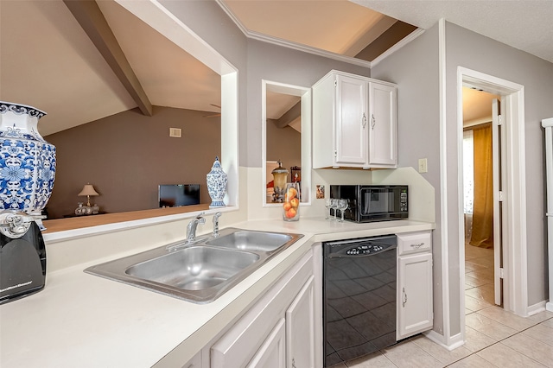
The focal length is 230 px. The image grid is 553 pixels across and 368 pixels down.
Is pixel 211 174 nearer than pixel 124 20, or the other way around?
pixel 211 174

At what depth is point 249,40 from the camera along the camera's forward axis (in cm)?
199

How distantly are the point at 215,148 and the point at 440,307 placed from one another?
463cm

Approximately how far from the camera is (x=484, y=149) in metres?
4.30

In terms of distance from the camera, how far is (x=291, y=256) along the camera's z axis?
3.22ft

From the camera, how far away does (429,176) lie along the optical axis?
1754 millimetres

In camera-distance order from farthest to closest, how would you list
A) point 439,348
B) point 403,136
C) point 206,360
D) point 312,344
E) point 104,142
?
point 104,142 > point 403,136 > point 439,348 > point 312,344 > point 206,360

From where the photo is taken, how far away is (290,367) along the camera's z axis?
989 millimetres

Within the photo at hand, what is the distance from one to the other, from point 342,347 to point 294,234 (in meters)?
0.79

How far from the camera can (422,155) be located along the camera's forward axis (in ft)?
5.99

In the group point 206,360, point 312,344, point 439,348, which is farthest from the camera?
point 439,348

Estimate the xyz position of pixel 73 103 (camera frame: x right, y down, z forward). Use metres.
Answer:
(-2.91, -1.16, 3.27)

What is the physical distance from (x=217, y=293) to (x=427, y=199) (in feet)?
5.83

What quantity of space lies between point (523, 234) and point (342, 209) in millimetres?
1672

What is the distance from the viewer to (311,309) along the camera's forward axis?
1281mm

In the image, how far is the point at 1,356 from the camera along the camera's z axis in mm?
373

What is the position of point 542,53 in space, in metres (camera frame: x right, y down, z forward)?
(2.49, -1.22, 2.14)

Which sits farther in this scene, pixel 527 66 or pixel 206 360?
pixel 527 66

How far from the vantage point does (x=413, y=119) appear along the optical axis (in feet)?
6.25

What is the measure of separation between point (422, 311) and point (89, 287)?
1993 millimetres

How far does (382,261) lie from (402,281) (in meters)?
0.25

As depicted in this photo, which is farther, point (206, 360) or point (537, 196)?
point (537, 196)

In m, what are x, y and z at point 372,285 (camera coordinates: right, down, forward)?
(0.63, 0.67, 1.50)
